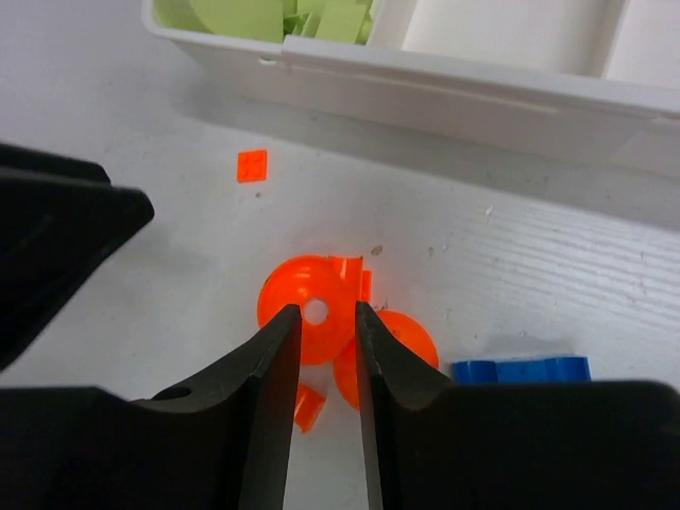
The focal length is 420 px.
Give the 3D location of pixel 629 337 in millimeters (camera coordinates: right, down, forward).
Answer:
(112, 31, 161)

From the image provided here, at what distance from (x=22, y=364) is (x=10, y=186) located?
7.26 inches

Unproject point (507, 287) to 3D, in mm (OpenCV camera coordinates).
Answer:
(70, 12, 177)

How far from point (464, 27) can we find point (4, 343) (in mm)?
220

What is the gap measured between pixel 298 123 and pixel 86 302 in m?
0.157

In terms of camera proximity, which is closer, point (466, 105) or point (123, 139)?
point (466, 105)

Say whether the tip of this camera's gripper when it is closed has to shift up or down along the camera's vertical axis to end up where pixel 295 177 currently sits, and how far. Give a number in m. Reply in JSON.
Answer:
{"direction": "up", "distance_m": 0.060}

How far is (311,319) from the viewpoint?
18.4 cm

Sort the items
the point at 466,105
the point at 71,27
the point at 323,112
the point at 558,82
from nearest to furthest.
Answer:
1. the point at 558,82
2. the point at 466,105
3. the point at 323,112
4. the point at 71,27

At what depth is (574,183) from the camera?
17.6cm

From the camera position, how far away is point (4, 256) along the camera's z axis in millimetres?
117

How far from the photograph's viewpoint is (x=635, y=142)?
0.142 metres

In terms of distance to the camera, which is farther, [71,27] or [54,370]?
[71,27]

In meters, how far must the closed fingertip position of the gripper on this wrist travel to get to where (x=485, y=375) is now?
0.071

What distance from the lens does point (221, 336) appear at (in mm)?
211

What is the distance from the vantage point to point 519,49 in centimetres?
18.8

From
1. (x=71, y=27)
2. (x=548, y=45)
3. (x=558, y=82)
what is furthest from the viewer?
(x=71, y=27)

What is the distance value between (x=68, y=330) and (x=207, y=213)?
0.109m

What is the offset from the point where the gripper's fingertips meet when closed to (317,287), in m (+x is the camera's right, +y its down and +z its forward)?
(-0.006, -0.006, 0.034)

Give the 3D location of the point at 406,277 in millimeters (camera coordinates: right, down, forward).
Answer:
(29, 9, 190)

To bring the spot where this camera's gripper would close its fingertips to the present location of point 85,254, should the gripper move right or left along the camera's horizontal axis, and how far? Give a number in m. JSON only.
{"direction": "left", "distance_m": 0.080}

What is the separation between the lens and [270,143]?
221 mm

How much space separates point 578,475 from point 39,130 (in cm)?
34.0

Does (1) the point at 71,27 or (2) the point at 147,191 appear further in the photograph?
(1) the point at 71,27

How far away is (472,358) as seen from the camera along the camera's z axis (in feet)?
0.578

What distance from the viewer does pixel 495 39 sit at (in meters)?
0.192

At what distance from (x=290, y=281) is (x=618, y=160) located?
5.56 inches
